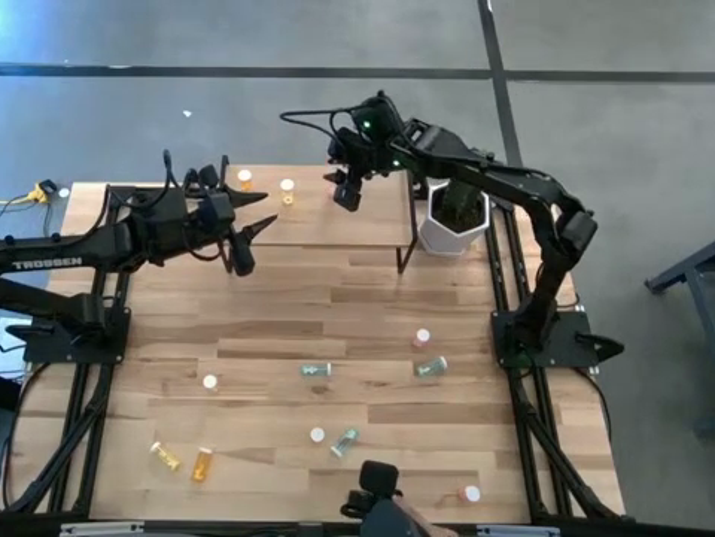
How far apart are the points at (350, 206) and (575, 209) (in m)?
0.365
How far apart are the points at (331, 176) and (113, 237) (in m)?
0.425
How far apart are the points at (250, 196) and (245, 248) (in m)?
0.104
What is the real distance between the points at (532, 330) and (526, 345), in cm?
4.4
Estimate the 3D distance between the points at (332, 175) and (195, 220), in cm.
30.5
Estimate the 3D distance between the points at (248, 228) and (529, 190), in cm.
43.4
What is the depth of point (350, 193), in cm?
87.8
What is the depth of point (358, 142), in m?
0.854
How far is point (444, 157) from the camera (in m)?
0.737
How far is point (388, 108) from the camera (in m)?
0.757
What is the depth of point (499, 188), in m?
0.716
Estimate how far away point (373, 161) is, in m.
0.847
